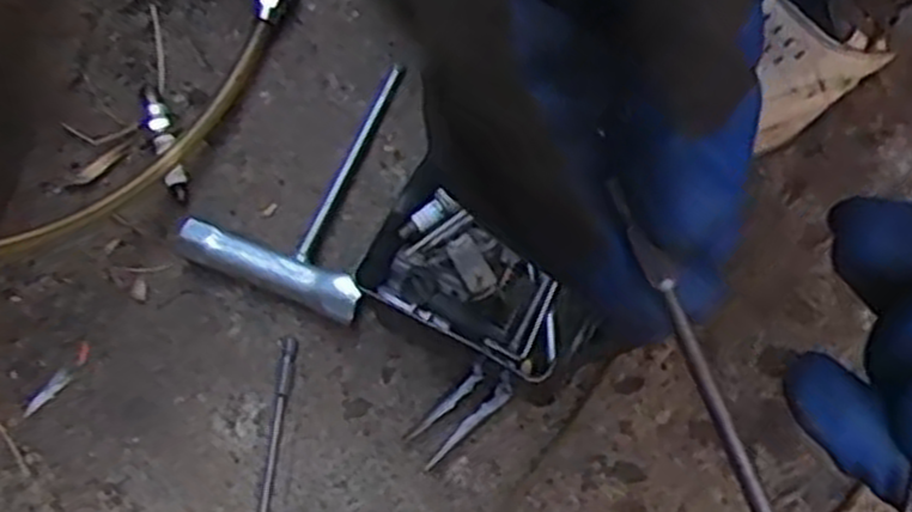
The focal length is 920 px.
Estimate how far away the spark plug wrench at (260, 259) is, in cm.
44.7
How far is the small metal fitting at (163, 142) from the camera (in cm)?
45.2
